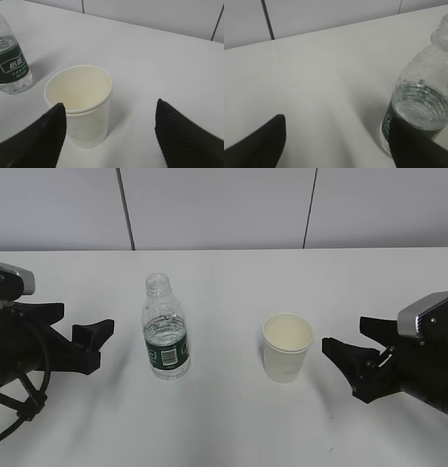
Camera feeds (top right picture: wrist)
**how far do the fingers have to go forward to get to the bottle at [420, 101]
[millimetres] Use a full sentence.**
Along where the gripper points, the separation between its tips and the bottle at [420, 101] is 36 millimetres.

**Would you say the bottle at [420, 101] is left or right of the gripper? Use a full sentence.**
Compared with the jaws, the bottle at [420, 101] is off to the right.

